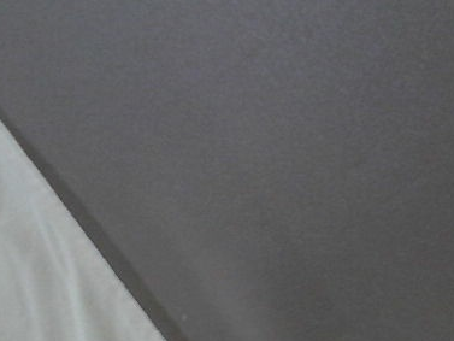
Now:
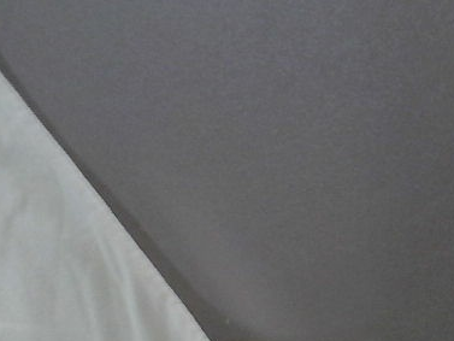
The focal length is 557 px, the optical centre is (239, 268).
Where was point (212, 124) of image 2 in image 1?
[169, 96]
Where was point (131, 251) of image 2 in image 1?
[77, 238]
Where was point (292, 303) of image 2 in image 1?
[256, 296]
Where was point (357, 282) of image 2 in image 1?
[328, 273]
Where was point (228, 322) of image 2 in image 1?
[184, 318]
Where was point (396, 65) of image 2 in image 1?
[374, 30]
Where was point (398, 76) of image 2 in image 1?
[375, 42]
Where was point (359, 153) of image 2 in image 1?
[332, 128]
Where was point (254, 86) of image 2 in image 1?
[216, 52]
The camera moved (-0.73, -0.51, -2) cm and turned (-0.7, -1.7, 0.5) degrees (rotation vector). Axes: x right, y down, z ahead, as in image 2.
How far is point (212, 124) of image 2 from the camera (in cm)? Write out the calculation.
Match in image 1: (169, 96)
Lens distortion: small
With the camera's turn undone = (169, 96) rotated by (0.7, 1.7, -0.5) degrees = (184, 90)
Shift in y = 90 - 124 = -34 px
Pixels from centre = 90 - 268 = -178 px
Depth = (focal length * move down - pixels from centre * move ahead) / shift = (557 * (-0.51) - (-178) * (-2)) / (-34) = (-284.07 - 356) / (-34) = -640.07 / (-34) = 18.8 cm
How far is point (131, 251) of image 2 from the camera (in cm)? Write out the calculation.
Match in image 1: (77, 238)
Lens distortion: small
With the camera's turn undone = (77, 238) rotated by (0.7, 1.7, -0.5) degrees = (94, 233)
Shift in x = 94 - 131 = -37 px
Pixels from centre = 94 - 239 = -145 px
Depth = (focal length * move right - pixels from centre * move ahead) / shift = (557 * (-0.73) - (-145) * (-2)) / (-37) = (-406.61 - 290) / (-37) = -696.61 / (-37) = 18.8 cm
